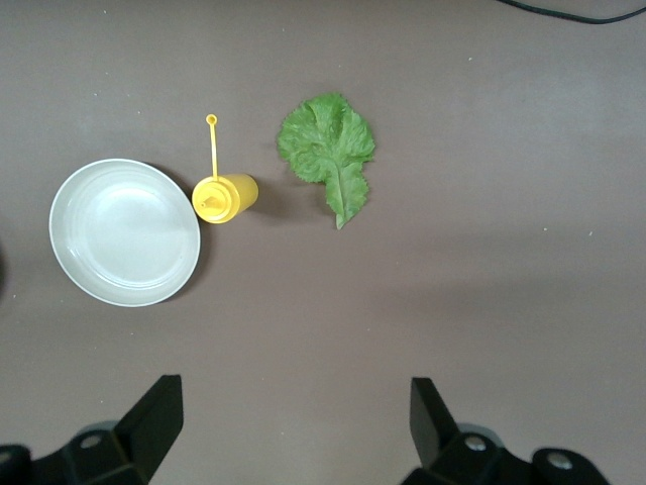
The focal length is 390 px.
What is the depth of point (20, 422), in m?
0.592
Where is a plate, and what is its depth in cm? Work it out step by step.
Location: (124, 229)
Edge pixels: (49, 232), (199, 232)
Apparent size = 199 − 49 = 150 px
Real size ≈ 19.7 cm
Distance = focal length × real size ÷ apparent size = 390 × 19.7 ÷ 150 = 51.2 cm
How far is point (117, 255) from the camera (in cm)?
53.4
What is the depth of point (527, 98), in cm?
50.4
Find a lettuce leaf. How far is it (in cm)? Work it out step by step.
Location: (326, 141)
Edge pixels: (298, 107), (366, 193)
Apparent size = √((366 − 298)² + (193 − 107)²) = 110 px
Real size ≈ 14.1 cm
Distance = focal length × real size ÷ apparent size = 390 × 14.1 ÷ 110 = 50.0 cm
